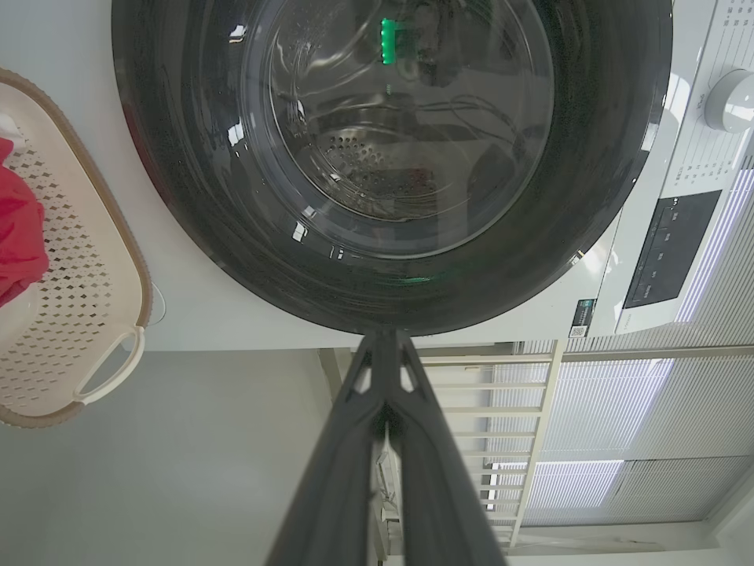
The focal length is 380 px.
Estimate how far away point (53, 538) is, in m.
0.43
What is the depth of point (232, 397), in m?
0.88
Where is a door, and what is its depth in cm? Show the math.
Position in the image: (209, 220)
Endpoints: (150, 167), (641, 167)
Size in pixels = 641 - 150 = 491 px
Actual size ≈ 45.0 cm
Depth = focal length × actual size / size in pixels = 380 × 45.0 / 491 = 34.8 cm
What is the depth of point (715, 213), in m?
0.40
